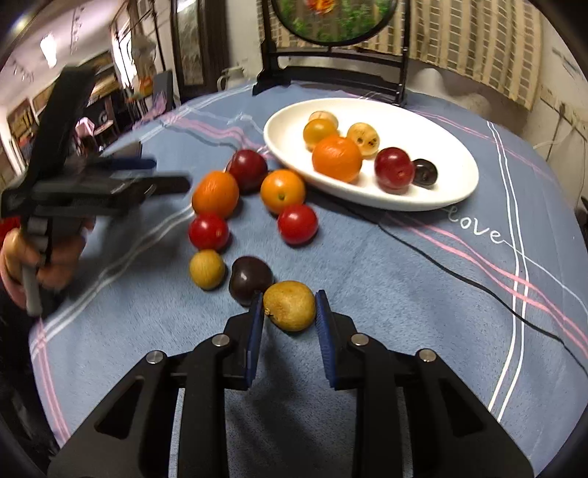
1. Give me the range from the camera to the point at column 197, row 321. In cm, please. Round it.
13 centimetres
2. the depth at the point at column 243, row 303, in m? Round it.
0.14 metres
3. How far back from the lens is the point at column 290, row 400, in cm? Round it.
10 centimetres
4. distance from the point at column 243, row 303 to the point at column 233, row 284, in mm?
14 millimetres
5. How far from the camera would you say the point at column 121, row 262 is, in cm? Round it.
17 centimetres
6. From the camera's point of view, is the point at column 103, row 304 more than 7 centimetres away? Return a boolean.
True
